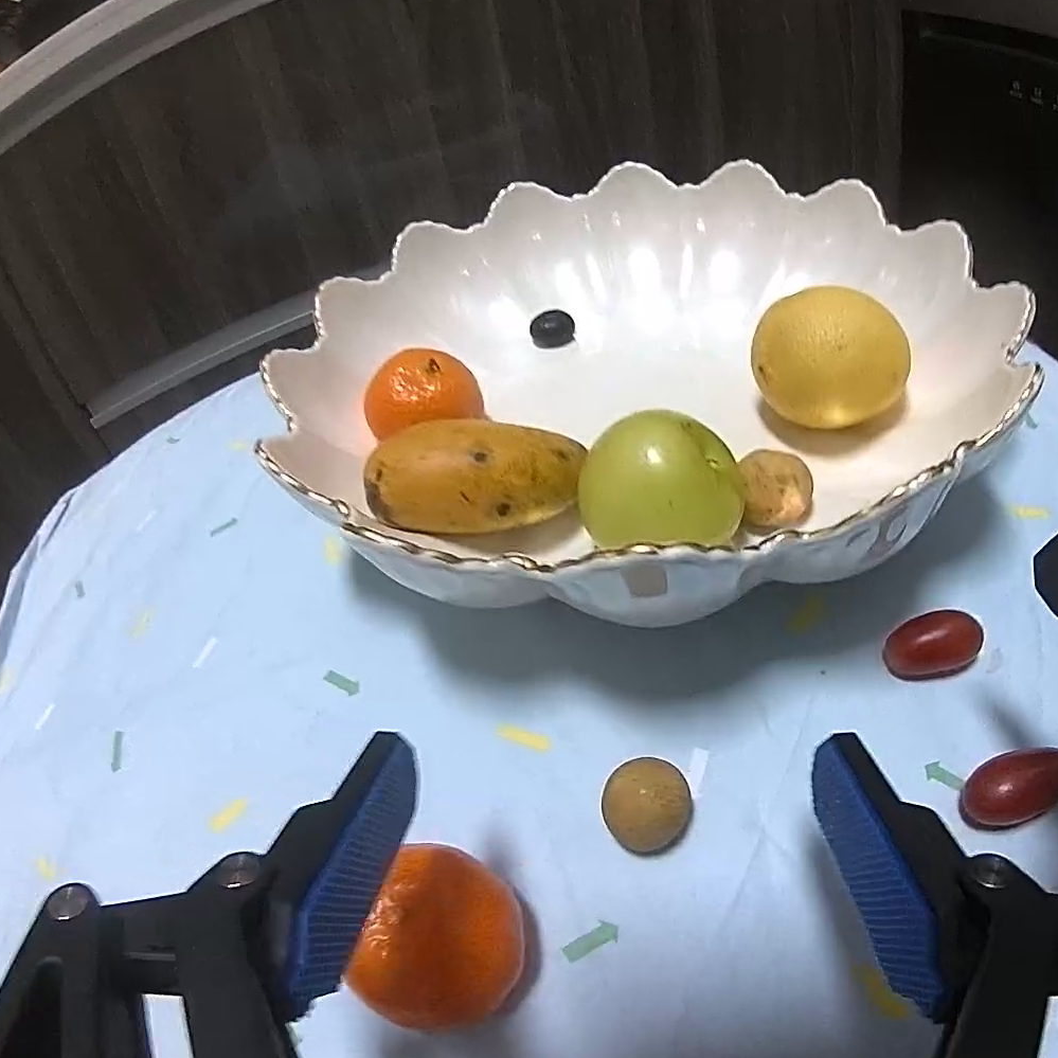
Question: Which one, the tangerine at 440,952 or the small tan ball-shaped fruit at 646,794, is not the leftmost of the two?
Answer: the small tan ball-shaped fruit

Question: If the gripper were directly over the small tan ball-shaped fruit at 646,794 but should be over the tangerine at 440,952, which way should it shift to correct the error, left or right?
Answer: left

